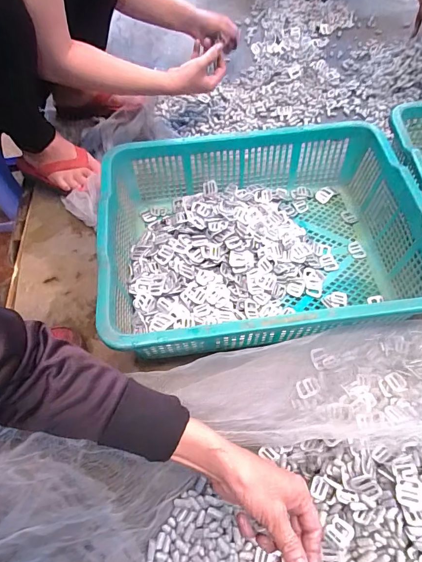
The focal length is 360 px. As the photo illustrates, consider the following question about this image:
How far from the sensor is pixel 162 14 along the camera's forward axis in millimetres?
895

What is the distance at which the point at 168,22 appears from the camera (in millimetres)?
921

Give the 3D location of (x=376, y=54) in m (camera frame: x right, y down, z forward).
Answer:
(0.468, -0.630, 1.056)

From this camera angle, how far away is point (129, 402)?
33.2 cm

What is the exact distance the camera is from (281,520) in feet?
0.997

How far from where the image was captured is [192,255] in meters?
0.575

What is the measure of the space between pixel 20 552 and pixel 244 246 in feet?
1.608

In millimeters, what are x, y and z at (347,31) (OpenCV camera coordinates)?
(424, -763, 1166)

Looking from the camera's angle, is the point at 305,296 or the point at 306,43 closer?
the point at 305,296

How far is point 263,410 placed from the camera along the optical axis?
1.330 feet

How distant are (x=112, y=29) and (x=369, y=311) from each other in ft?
3.001

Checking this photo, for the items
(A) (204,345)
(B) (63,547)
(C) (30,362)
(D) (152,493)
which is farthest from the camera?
(A) (204,345)

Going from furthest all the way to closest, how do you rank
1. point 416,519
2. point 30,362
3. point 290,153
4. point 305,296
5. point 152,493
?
point 290,153, point 305,296, point 152,493, point 416,519, point 30,362

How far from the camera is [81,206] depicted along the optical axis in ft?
2.225

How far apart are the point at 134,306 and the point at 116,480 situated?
9.50 inches

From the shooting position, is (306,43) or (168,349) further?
(306,43)

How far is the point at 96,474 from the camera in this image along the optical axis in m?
0.450

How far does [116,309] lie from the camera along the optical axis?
497 mm

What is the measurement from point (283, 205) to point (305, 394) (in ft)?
1.193

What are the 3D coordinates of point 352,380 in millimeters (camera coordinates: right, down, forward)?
(198, 141, 486)

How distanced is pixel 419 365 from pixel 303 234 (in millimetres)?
298

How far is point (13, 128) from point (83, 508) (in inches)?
26.73

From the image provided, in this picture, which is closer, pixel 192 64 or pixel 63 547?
pixel 63 547
